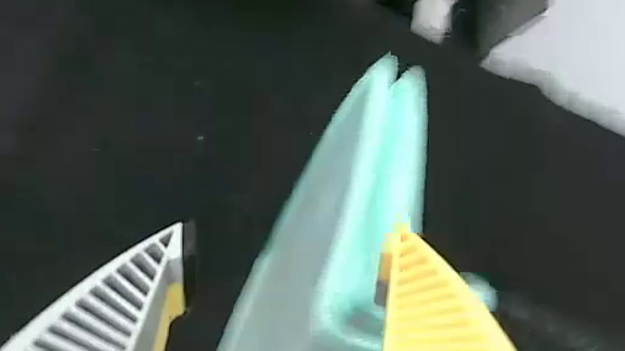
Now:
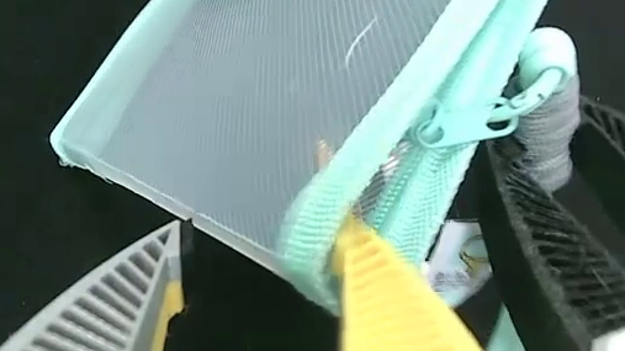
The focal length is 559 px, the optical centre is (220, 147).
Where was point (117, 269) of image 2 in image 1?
on the gripper
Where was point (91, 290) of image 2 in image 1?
on the gripper
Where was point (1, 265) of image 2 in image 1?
out of view
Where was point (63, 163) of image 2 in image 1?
hidden
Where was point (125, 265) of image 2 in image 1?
on the gripper
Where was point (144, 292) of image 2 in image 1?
on the gripper
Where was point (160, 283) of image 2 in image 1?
on the gripper
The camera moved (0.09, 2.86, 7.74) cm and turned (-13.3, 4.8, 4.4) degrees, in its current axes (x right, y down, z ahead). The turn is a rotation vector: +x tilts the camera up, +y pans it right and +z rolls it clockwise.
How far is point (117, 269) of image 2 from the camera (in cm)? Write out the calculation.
Match in image 1: it moves with the camera, so can't triangulate
Depth by eye ≈ 11.5 cm
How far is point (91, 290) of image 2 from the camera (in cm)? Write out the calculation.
Match in image 1: it moves with the camera, so can't triangulate
Depth by eye ≈ 10.7 cm
